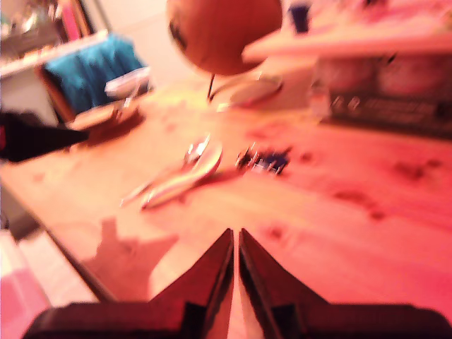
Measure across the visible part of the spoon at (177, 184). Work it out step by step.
True size ≈ 14.2 cm
Endpoints: (145, 208), (222, 153)
Size in pixels = √((222 − 145)² + (208 − 153)²) = 95 px
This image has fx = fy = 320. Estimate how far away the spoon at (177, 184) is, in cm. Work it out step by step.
Depth = focal length × true size ÷ size in pixels = 320 × 14.2 ÷ 95 = 47.8 cm
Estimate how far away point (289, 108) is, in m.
0.637
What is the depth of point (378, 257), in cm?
29.5
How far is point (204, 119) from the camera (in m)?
0.722
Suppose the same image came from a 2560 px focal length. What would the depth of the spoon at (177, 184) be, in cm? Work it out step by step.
Depth = focal length × true size ÷ size in pixels = 2560 × 14.2 ÷ 95 = 382.7 cm
